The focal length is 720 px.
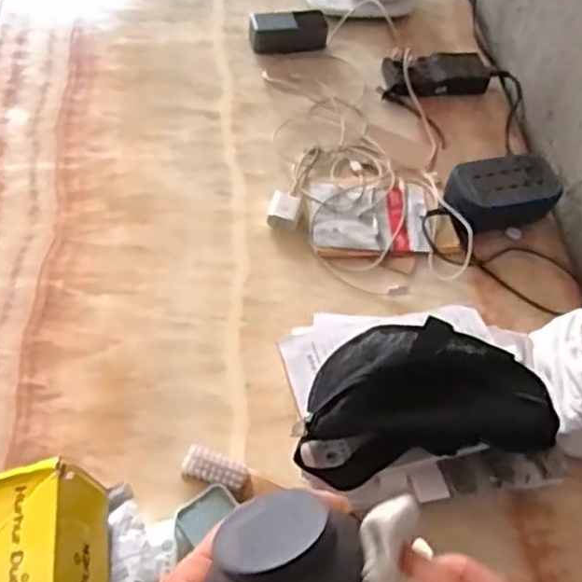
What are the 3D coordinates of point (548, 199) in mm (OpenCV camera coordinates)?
(358, -128, 1007)

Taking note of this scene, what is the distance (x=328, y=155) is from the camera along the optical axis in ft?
3.545

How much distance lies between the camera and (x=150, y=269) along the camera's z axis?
3.096ft

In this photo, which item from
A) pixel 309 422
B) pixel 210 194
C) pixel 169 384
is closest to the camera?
pixel 309 422

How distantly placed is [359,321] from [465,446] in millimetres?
192

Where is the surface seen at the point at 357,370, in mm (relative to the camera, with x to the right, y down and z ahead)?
(73, 87, 790)

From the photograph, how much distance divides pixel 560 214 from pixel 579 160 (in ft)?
0.260

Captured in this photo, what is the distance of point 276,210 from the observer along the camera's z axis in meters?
0.999

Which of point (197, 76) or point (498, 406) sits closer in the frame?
point (498, 406)

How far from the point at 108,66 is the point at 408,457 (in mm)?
799

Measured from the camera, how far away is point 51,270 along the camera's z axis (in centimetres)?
93.7

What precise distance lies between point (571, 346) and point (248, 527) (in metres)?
0.676

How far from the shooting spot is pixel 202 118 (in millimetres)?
1125

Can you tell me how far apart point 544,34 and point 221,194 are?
581 millimetres

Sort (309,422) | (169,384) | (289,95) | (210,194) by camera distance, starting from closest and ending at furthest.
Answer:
(309,422), (169,384), (210,194), (289,95)

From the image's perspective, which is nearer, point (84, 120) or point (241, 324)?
point (241, 324)

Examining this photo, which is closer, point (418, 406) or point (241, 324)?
point (418, 406)

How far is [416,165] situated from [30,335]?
1.974 ft

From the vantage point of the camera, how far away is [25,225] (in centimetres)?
96.6

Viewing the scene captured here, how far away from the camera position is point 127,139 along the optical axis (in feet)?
3.536

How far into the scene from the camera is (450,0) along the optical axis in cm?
133.8

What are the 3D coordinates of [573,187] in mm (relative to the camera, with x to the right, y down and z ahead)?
(404, -149, 1039)

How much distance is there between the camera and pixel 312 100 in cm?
115.0
